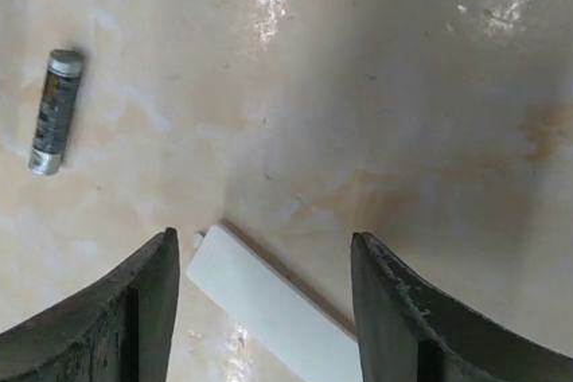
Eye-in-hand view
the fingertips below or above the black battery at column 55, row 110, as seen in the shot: Below
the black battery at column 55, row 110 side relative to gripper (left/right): Left
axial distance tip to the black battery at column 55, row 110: 2.0 in
